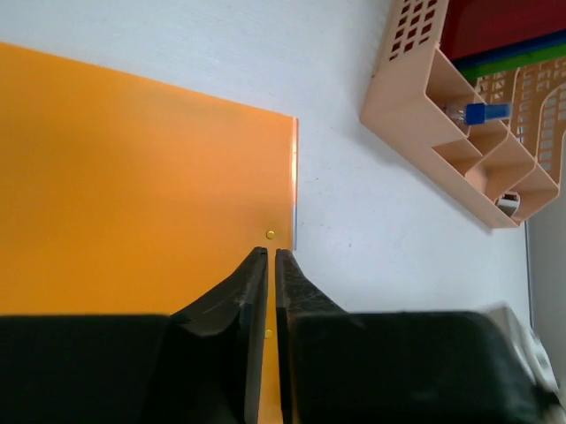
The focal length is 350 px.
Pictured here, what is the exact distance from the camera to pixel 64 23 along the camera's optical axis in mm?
245

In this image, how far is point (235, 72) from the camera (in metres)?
0.320

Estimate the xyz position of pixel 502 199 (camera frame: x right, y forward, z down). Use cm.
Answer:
(31.8, 50.2, -2.6)

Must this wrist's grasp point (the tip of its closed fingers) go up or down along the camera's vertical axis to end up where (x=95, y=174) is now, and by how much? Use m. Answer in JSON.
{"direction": "up", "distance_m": 0.047}

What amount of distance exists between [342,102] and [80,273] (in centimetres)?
31.1

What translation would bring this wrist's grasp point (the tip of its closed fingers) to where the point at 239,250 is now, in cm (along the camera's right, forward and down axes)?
(-3.5, 16.0, 1.4)

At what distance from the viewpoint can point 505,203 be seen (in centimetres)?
50.1

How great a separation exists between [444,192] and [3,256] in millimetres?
498

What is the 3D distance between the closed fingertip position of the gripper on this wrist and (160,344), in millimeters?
118

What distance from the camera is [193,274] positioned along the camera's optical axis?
0.284 metres

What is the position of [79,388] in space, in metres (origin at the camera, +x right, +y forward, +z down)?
(-0.018, 0.030, 0.015)

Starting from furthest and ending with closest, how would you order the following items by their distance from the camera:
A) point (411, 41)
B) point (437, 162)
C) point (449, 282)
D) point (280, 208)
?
point (449, 282), point (437, 162), point (411, 41), point (280, 208)

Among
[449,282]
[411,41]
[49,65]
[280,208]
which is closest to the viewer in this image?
[49,65]

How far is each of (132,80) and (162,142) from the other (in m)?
0.052

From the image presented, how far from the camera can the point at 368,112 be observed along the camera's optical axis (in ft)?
1.312

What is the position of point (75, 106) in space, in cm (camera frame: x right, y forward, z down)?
(-15.0, 24.5, -7.9)

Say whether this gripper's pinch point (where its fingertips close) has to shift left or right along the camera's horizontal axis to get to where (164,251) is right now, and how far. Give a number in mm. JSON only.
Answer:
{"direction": "left", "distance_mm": 90}

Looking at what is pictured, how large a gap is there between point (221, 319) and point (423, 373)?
0.169 ft

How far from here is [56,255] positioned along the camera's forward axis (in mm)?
233

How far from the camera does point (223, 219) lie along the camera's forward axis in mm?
303

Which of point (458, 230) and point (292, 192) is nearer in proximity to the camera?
point (292, 192)

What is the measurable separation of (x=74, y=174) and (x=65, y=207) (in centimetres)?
2.4

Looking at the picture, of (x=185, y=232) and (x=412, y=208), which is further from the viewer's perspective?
(x=412, y=208)

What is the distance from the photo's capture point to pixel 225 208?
305mm

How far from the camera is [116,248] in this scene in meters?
0.253

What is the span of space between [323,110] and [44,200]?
0.272m

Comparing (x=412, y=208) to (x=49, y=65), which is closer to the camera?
(x=49, y=65)
